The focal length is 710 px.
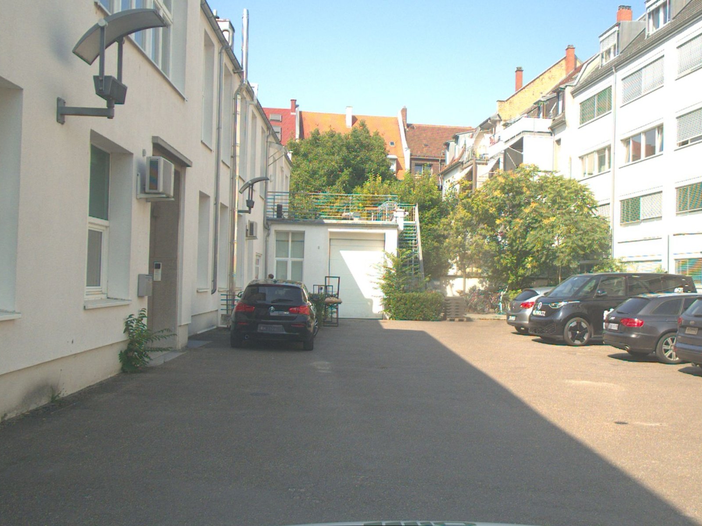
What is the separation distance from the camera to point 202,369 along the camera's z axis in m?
11.4

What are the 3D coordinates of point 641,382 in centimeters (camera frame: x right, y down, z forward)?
(462, 181, 1111)

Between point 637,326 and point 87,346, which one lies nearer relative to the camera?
point 87,346

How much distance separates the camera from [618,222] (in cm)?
3677

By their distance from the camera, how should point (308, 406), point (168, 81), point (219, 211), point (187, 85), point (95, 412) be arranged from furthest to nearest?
point (219, 211) → point (187, 85) → point (168, 81) → point (308, 406) → point (95, 412)

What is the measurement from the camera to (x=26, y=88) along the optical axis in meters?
7.20

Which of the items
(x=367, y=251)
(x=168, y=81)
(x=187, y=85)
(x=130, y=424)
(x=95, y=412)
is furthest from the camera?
(x=367, y=251)

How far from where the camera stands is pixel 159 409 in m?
7.99

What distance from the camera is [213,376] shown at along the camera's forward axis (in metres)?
10.5

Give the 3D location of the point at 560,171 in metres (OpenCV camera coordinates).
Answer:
(13.12, -5.48, 43.92)

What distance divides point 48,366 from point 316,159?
5536 cm

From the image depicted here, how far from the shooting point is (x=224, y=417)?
298 inches

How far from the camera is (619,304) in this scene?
1524 cm

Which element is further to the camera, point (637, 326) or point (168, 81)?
point (637, 326)

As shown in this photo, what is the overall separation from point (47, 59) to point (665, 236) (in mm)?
30336

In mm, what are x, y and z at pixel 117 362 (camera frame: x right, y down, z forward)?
(-3293, 1346, 10180)

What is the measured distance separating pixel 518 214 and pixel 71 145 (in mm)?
31541

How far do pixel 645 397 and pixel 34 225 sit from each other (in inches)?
314

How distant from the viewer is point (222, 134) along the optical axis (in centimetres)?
2060

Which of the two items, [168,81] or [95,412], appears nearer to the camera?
[95,412]

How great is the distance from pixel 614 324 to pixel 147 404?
1078 centimetres

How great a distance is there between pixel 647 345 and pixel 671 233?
19.4 metres

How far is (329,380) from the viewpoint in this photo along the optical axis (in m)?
10.7
